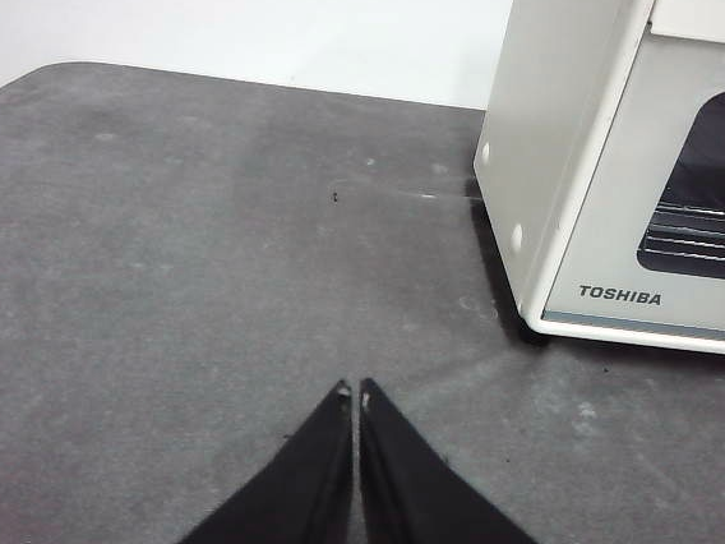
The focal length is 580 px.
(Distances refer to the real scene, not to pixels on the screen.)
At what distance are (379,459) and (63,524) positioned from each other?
0.604 ft

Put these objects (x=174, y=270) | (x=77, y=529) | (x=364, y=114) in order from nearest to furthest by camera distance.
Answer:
1. (x=77, y=529)
2. (x=174, y=270)
3. (x=364, y=114)

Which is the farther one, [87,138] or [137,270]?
[87,138]

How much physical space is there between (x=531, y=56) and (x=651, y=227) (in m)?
0.119

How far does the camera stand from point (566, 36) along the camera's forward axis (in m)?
0.274

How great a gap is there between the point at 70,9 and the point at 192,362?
53.9cm

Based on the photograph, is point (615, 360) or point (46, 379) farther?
point (615, 360)

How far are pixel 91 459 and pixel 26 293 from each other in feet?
0.419

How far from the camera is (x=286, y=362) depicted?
30.0 cm

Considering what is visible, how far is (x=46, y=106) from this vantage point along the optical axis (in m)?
0.549

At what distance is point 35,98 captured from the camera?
56.2 cm

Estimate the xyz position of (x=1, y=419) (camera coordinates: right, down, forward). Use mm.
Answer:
(-156, 64, 251)

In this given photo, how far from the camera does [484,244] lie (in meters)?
0.421

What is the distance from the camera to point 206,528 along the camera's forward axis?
71 mm

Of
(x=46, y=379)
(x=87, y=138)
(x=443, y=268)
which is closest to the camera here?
(x=46, y=379)

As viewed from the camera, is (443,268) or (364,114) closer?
(443,268)

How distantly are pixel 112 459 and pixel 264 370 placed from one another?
0.260ft

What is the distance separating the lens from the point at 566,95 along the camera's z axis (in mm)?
269

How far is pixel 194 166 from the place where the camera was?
47.6 cm

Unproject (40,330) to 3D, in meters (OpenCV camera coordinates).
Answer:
(-0.166, 0.030, 0.299)

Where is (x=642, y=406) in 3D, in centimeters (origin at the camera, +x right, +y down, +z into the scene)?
(14.4, 6.9, 30.3)

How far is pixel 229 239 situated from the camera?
389 mm

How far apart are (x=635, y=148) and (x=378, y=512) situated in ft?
0.697
